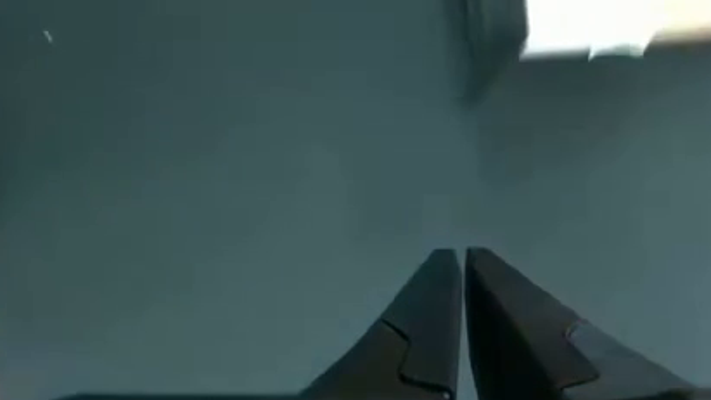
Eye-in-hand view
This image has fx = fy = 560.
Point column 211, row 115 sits 33.1 cm from the camera.
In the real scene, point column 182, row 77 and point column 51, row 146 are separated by 8.9 cm, point to point.
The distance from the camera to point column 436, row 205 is 31.5 cm.
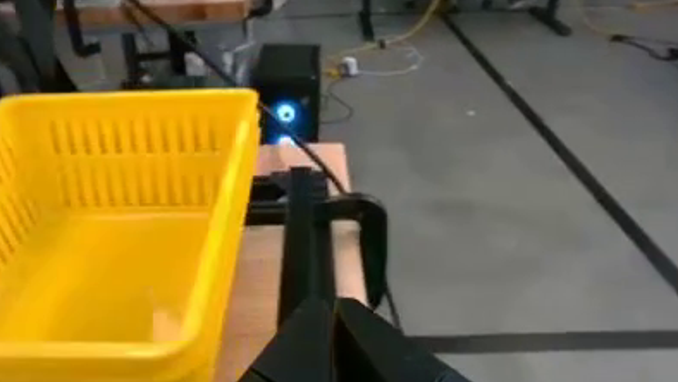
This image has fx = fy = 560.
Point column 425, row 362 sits 7.7 cm from the camera.
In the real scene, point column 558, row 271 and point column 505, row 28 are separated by 295.0 cm, point to point.
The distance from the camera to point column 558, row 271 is 178.0 cm.
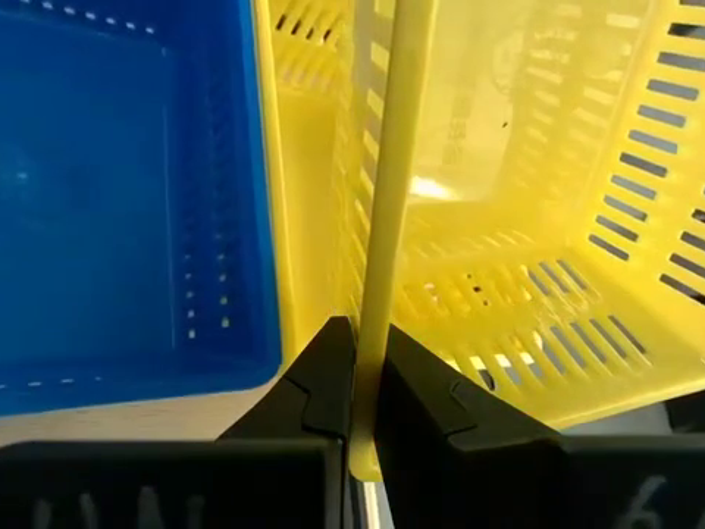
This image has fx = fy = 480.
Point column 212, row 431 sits 17.9 cm from the camera.
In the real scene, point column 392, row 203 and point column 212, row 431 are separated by 14.1 cm, point to point.
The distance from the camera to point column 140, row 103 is 18.6 cm.
